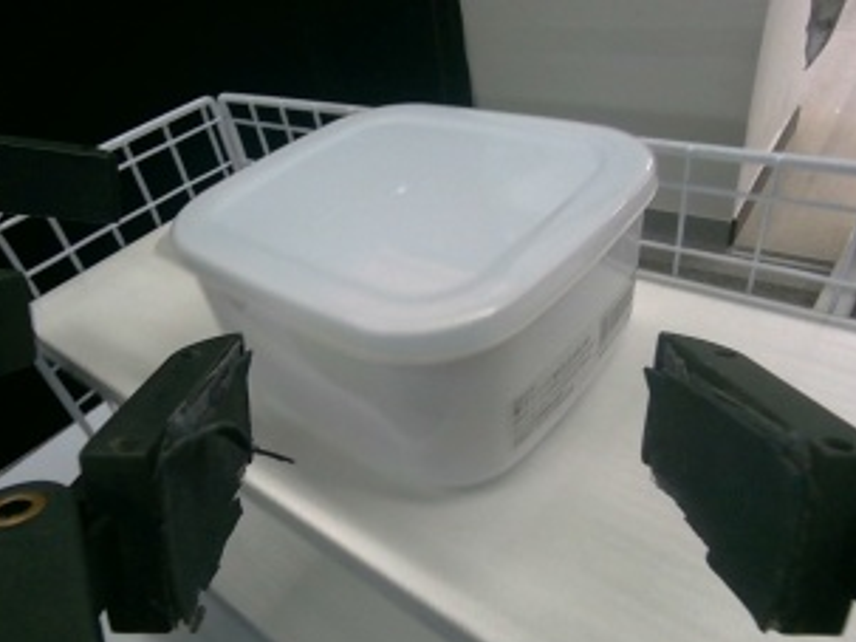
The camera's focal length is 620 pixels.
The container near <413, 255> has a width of 13.1 cm.
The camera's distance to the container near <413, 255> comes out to 15.6 cm.
